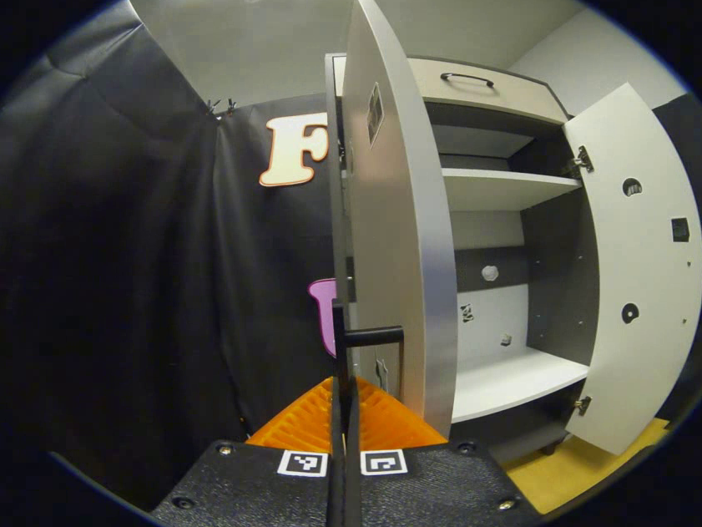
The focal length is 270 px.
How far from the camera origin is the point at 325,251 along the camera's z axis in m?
0.746

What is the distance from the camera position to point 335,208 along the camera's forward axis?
1.053 feet

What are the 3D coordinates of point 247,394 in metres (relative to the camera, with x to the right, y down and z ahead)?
(-0.336, 0.490, 0.731)

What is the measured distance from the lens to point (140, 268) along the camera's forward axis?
41.1cm

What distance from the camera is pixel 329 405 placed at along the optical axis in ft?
0.350

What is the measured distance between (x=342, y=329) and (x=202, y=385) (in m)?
0.679

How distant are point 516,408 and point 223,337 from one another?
862 mm

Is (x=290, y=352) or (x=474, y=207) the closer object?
(x=474, y=207)

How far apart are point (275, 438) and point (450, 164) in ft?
2.285

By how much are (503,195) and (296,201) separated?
1.779 ft

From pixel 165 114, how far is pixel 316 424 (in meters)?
0.741

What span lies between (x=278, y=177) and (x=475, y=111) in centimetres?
56.3

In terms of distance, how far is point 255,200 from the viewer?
2.410ft

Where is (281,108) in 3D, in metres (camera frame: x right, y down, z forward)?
(-0.236, -0.606, 0.752)

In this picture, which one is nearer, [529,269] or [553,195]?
[553,195]

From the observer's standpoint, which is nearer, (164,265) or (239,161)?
(164,265)

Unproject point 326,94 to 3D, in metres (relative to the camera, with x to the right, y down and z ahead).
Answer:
(-0.036, -0.301, 0.341)

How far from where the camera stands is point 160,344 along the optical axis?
1.445 ft

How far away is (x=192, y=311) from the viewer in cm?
59.1

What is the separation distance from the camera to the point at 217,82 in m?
0.774

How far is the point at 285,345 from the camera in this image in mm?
741
